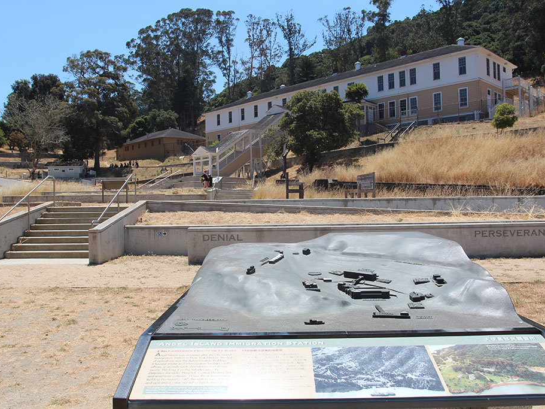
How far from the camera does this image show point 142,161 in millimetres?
61727

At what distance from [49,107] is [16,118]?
4210 millimetres

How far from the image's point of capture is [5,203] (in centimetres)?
1669

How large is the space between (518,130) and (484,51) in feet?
65.5

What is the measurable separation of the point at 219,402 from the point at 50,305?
5671mm

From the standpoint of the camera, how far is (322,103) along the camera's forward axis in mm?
31204

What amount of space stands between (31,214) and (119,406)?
13.6 meters

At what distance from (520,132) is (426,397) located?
21.6 metres

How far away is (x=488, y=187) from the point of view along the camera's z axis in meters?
16.1

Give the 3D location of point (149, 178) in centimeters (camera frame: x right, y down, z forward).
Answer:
(-1233, -265, 4454)

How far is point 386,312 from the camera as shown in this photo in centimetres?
353

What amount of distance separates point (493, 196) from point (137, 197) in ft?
44.2

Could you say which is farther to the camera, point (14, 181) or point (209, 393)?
point (14, 181)

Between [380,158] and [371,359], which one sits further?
[380,158]

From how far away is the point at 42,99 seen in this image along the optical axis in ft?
235

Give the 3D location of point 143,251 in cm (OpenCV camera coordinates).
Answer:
(-359, 131, 1231)

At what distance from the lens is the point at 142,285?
8.73 m

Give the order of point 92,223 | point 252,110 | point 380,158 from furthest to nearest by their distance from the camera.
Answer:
point 252,110 > point 380,158 > point 92,223

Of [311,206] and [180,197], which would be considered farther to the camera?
[180,197]

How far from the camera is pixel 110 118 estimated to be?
5855 cm

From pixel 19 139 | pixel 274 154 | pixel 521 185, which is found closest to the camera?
pixel 521 185

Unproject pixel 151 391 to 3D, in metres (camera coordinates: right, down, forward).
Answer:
(-0.76, 1.16, 2.76)

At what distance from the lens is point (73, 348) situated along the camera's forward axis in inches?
210
